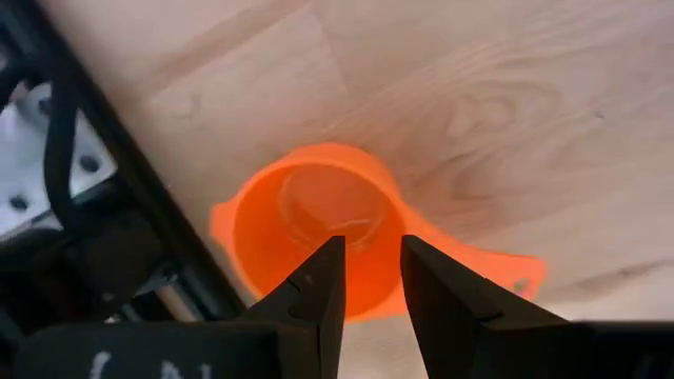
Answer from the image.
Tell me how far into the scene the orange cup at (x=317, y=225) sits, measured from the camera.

It's 18.6 centimetres away.

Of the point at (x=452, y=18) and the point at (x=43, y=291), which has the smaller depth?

The point at (x=43, y=291) sits closer.

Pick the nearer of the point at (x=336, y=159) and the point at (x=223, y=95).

The point at (x=336, y=159) is closer.

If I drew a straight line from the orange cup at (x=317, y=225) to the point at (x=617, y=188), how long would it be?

Roughly 15.2 centimetres.

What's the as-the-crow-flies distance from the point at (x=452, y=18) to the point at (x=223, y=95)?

About 11.5 centimetres.

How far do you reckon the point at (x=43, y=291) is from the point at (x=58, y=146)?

Close to 7.4 centimetres.

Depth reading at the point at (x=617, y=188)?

Estimated at 16.7 centimetres.

